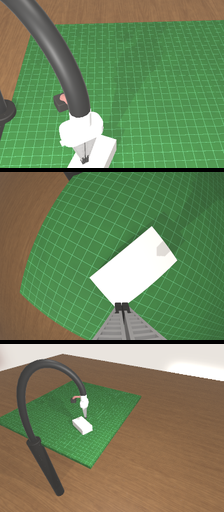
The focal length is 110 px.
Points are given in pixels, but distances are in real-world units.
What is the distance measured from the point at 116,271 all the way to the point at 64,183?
55.17 inches

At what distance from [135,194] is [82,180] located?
0.156m

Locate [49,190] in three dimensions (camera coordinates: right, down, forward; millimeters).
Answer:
(-798, -833, 1078)

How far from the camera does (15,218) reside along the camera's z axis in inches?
43.33

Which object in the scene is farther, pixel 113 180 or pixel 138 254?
pixel 113 180

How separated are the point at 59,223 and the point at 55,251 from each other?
0.073m

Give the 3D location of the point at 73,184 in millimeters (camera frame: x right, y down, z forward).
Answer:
(-112, -203, 257)

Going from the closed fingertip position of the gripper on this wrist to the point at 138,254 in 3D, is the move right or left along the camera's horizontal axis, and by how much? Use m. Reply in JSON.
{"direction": "right", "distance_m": 0.038}

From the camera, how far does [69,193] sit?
0.257 m

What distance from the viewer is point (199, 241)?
0.241 meters

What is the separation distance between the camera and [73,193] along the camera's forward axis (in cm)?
25.6

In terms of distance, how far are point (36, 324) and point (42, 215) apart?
1.467 meters

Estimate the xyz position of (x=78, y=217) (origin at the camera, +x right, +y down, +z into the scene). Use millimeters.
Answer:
(-84, -97, 255)

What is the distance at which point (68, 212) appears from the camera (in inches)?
10.08

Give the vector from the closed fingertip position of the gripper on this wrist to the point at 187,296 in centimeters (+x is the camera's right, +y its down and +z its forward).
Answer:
(19.5, 4.5, 11.2)

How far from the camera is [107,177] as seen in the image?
253 mm

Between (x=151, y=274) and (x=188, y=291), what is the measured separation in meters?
0.157

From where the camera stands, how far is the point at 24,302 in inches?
42.62

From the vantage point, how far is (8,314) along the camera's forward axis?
1103mm

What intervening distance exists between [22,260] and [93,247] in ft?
4.531

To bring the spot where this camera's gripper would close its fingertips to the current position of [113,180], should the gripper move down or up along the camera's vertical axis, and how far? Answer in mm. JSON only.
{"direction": "up", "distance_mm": 270}

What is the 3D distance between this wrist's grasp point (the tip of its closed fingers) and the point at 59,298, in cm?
20.4

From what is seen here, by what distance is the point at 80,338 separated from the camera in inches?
41.16

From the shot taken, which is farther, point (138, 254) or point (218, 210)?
point (218, 210)
